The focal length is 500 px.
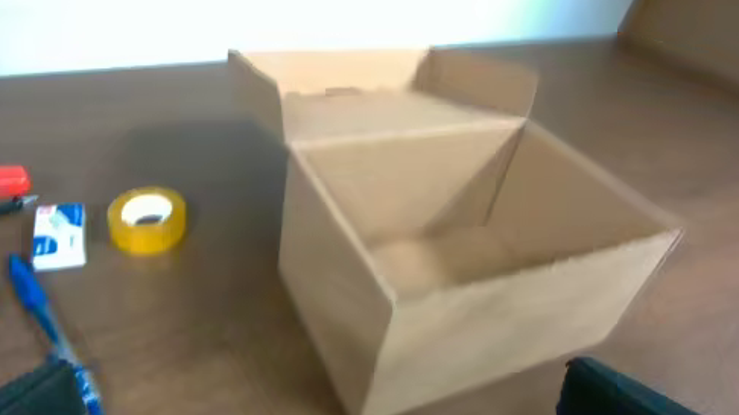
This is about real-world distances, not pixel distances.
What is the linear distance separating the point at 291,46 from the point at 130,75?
0.218m

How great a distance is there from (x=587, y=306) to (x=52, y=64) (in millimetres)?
580

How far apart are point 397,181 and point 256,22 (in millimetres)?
381

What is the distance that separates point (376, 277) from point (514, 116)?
229mm

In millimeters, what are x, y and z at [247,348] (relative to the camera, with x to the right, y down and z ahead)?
(-75, 86, 296)

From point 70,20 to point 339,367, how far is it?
48.9cm

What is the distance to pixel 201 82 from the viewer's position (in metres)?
0.560

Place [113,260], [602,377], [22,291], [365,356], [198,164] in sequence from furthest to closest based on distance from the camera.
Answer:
[198,164]
[113,260]
[22,291]
[365,356]
[602,377]

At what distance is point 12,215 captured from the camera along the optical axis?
34.3 cm

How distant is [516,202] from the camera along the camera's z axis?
1.331 feet

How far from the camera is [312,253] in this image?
0.287 metres

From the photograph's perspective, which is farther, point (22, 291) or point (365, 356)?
point (22, 291)

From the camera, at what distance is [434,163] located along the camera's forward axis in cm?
36.4

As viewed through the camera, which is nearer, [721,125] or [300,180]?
[300,180]

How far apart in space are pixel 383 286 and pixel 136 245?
0.684ft

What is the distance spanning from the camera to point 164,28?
0.569m

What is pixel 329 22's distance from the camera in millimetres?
676

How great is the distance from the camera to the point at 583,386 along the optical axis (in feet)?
0.302

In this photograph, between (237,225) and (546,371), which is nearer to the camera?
(546,371)

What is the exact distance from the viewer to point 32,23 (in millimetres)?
495

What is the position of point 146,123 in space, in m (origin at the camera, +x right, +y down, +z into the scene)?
(-0.221, -0.083, 0.472)

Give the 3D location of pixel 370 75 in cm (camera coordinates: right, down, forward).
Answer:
(0.0, -11.9, 44.8)

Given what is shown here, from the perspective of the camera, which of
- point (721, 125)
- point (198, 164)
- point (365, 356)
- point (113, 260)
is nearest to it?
point (365, 356)
